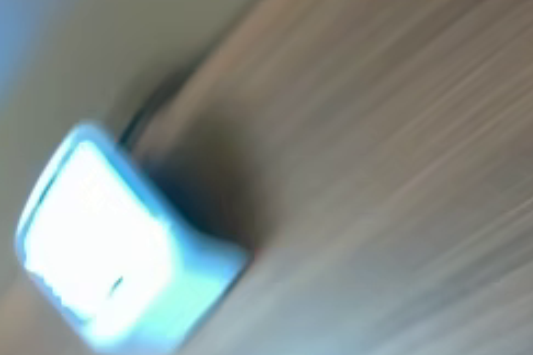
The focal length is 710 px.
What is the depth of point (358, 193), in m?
0.403
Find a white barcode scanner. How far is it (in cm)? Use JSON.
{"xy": [128, 270], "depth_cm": 44.2}
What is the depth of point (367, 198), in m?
0.400
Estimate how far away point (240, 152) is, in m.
0.471
